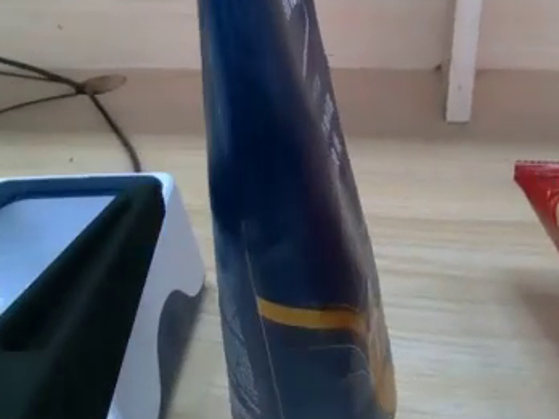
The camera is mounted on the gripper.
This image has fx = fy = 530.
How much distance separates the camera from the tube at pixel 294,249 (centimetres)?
It's about 10.3 centimetres away.
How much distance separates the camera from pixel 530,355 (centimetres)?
It's about 22.3 centimetres away.
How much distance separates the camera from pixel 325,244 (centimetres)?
It's about 10.5 centimetres away.
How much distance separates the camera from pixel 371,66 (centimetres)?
It's about 49.5 centimetres away.
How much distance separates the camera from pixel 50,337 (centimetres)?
It's about 8.3 centimetres away.
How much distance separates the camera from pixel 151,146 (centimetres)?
It's about 42.9 centimetres away.
